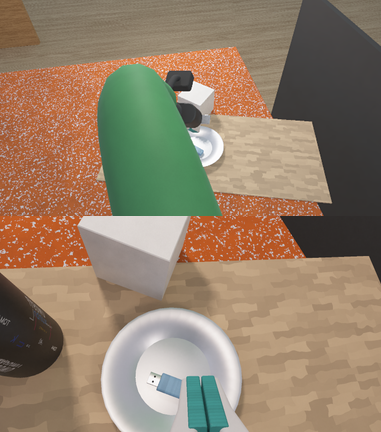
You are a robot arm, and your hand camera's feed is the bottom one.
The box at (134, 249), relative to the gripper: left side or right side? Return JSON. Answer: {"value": "left"}
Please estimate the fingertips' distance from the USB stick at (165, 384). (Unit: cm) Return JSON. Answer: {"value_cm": 10.3}
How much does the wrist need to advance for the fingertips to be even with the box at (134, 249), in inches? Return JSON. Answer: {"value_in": 3.3}
